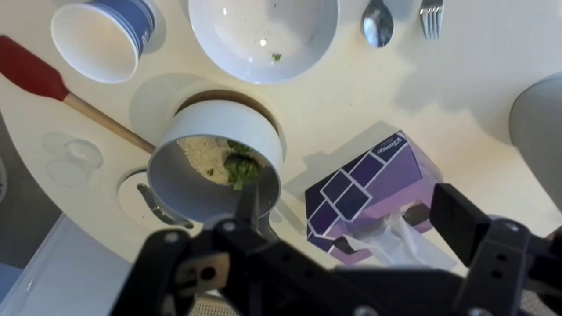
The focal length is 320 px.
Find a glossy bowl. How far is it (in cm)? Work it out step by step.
Pixel: (264, 37)
Edge pixels: (199, 42), (331, 42)
Size in pixels = 331 - 199 = 132 px
Real size ≈ 16.7 cm
Depth = focal length · real size / size in pixels = 320 · 16.7 / 132 = 40.5 cm
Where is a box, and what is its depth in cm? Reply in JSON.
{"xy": [383, 183], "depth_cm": 50.7}
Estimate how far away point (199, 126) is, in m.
0.434
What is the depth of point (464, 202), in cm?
13.4
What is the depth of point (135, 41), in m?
0.356
